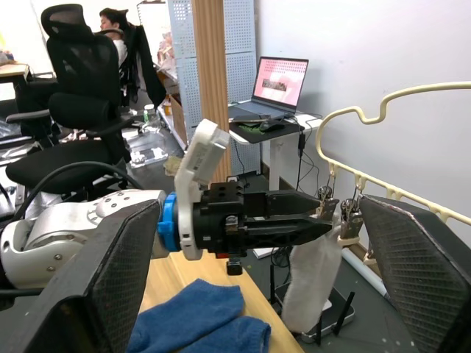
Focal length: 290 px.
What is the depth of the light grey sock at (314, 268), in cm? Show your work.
Real span ≈ 4.8 cm
Endpoints: (290, 261), (336, 275)
Span in the image = sqrt((336 - 290)^2 + (275 - 261)^2) = 48 px
Distance = focal length * real span / span in the image = 290 * 4.8 / 48 = 29.0 cm
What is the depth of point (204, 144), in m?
0.21
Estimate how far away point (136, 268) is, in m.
0.08
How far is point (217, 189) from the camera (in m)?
0.25
